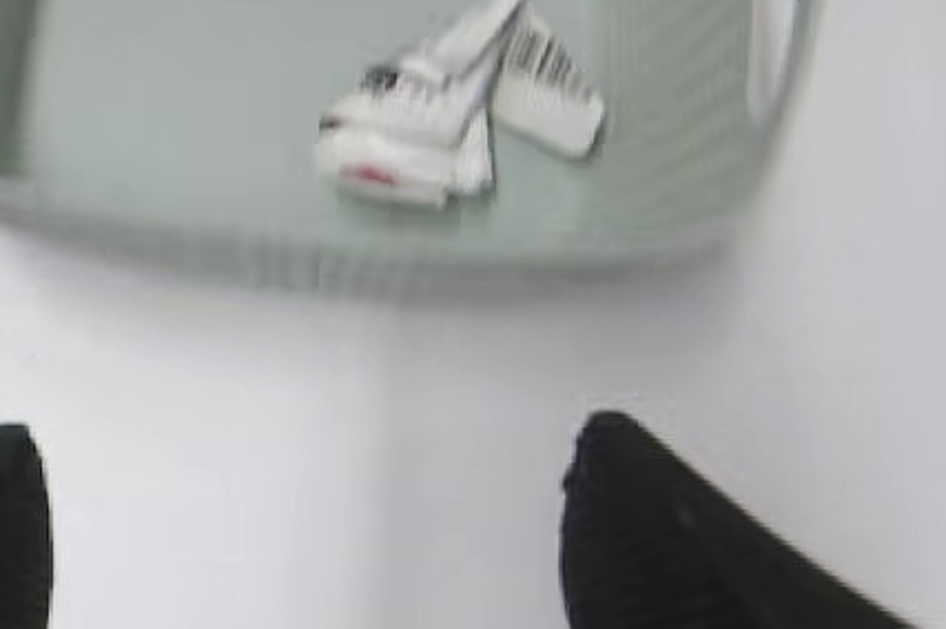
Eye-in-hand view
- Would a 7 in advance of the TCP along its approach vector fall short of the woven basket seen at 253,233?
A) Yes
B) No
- B)
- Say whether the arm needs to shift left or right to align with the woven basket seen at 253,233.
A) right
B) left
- B)
